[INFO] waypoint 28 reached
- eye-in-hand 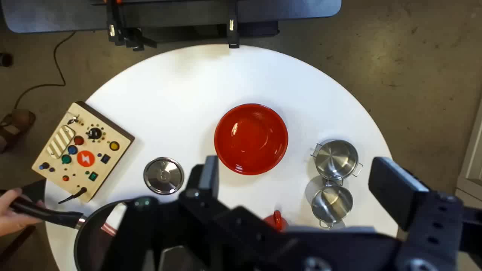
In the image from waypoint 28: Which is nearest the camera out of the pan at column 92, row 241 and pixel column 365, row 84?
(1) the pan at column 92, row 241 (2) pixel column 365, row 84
(1) the pan at column 92, row 241
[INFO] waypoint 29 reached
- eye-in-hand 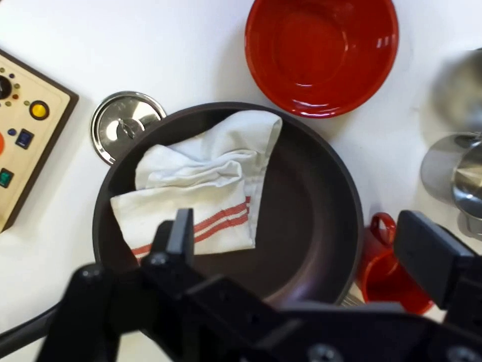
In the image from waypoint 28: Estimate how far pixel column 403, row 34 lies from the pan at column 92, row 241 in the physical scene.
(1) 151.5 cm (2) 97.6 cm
(1) 151.5 cm
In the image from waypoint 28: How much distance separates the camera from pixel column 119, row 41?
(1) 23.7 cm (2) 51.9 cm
(2) 51.9 cm
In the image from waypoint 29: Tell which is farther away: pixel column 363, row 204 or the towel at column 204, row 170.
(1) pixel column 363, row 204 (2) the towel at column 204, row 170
(1) pixel column 363, row 204
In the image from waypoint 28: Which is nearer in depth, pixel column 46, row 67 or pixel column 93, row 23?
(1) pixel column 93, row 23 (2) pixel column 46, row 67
(1) pixel column 93, row 23
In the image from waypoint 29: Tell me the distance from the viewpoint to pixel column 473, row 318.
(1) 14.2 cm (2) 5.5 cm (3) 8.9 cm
(3) 8.9 cm
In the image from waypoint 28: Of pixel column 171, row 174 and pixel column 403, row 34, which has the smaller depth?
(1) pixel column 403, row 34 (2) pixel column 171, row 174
(2) pixel column 171, row 174
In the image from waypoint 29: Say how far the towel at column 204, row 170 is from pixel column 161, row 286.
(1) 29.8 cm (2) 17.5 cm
(1) 29.8 cm
